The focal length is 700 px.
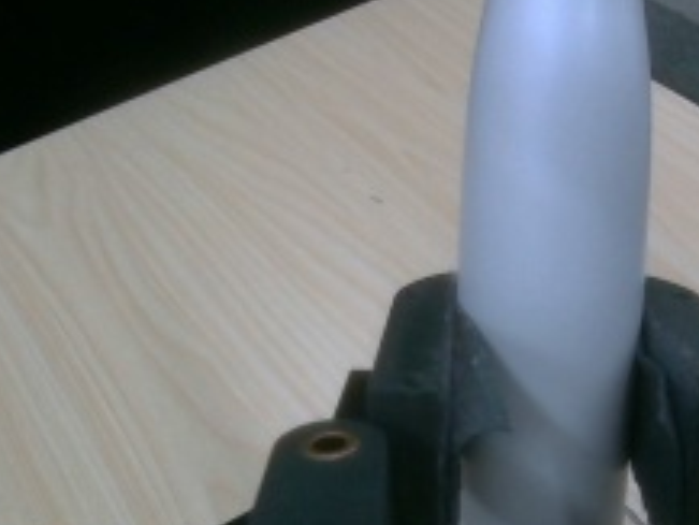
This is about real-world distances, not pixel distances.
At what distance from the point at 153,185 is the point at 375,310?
16.8 centimetres

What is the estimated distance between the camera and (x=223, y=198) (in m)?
0.420

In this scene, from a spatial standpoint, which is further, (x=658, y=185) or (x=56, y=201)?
(x=56, y=201)

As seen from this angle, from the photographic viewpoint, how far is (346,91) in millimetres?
475

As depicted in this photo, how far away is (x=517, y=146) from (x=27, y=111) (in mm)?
591

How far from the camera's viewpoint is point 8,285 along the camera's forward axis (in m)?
0.399

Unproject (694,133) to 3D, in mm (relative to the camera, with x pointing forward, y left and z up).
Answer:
(401, -210, 80)

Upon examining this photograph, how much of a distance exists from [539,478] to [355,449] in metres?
0.030

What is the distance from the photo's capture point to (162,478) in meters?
0.308

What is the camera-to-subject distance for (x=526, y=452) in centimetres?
8.6

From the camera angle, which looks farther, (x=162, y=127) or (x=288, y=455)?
(x=162, y=127)

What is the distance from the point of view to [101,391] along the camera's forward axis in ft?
1.127

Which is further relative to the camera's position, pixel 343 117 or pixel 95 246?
pixel 343 117

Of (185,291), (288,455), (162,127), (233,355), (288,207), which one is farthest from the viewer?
(162,127)

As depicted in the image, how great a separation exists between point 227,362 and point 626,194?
0.282 m

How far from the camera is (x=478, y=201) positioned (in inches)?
3.43

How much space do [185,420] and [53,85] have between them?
37.8cm

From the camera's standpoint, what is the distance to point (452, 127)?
435 mm

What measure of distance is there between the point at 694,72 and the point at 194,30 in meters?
1.273

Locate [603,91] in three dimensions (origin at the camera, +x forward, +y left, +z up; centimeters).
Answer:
(8.0, -3.0, 2.0)

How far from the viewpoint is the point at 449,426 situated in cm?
7.5

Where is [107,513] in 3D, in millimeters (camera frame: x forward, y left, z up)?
(302, 96, -102)

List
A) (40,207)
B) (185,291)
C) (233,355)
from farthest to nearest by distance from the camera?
(40,207) → (185,291) → (233,355)
